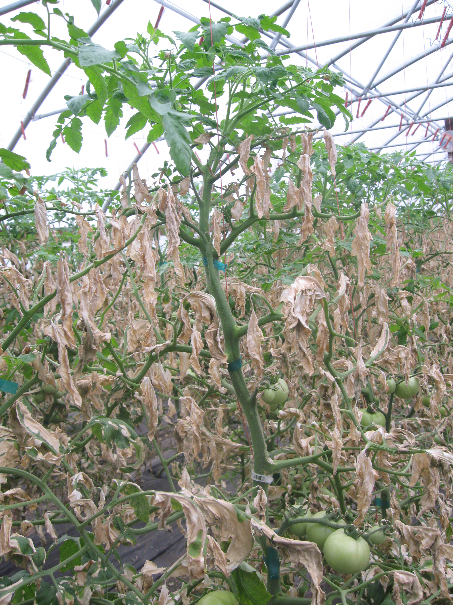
### From the camera, how far is the unripe tomato seen at (346, 553) (centimeters)?
94.1

### From the camera, how far is the main stem of tomato plant seen at (232, 356) (centimeters)?
97.9

### From the camera, how far is point (252, 425) (centimeters)?
101.3

